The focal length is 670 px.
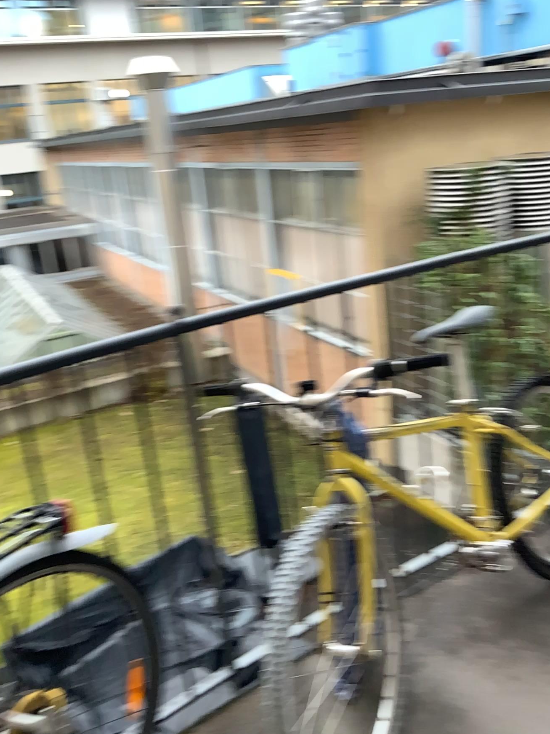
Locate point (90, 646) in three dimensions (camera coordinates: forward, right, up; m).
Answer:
(1.48, -0.40, -0.60)

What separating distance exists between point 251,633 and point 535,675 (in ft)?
2.95

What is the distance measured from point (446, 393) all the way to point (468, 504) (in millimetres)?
366

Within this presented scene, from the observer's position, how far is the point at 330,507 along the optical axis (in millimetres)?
1568

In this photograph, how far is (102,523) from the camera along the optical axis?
148cm

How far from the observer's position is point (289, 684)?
174cm

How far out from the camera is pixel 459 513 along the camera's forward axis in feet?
6.98

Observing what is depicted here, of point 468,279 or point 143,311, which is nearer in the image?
point 143,311

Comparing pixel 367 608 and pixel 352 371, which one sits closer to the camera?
pixel 352 371

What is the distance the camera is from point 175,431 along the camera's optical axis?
159cm

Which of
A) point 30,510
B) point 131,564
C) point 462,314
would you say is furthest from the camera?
point 462,314

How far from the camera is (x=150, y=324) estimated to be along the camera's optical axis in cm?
157

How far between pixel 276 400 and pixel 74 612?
2.06 feet

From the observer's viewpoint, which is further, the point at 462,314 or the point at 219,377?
the point at 462,314

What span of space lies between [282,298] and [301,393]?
295 mm

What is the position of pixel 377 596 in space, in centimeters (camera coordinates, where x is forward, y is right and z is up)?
(207, 31, -70)

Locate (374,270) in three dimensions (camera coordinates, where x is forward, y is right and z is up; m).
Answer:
(2.05, 0.31, 0.30)

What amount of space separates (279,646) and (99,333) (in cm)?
76

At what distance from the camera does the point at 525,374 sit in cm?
214

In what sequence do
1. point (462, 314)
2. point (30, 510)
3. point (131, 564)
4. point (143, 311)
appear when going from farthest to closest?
point (462, 314), point (143, 311), point (131, 564), point (30, 510)

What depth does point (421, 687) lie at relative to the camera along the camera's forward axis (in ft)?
5.78

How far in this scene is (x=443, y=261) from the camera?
200cm

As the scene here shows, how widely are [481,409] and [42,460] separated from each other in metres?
1.26
